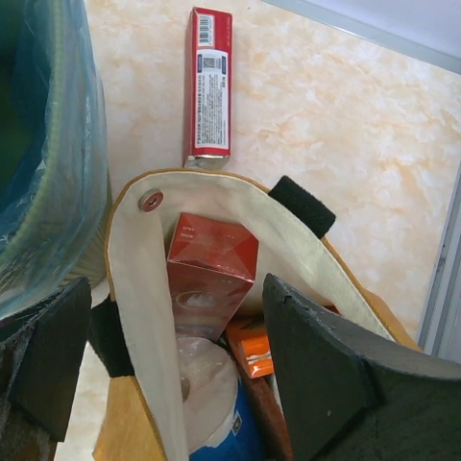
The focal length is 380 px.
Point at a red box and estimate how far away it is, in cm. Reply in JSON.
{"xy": [209, 31], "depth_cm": 42.8}
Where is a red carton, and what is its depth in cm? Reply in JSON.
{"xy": [213, 254], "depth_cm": 23.6}
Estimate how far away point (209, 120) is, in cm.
40.2
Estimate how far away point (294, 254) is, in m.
0.191
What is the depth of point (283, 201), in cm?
18.1
